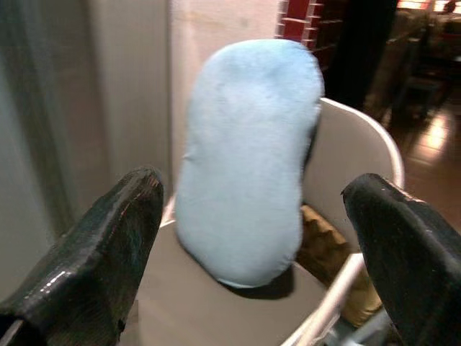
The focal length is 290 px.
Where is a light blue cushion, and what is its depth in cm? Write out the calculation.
Position in the image: (245, 159)
Edge pixels: (228, 285), (264, 38)
Size in pixels = √((264 - 228)² + (285 - 38)²) = 250 px
Physical size ≈ 43.3 cm
Distance = focal length · physical size / size in pixels = 290 · 43.3 / 250 = 50.2 cm
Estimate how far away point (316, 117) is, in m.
0.46
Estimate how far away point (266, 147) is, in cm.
45.8
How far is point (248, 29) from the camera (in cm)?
61.7
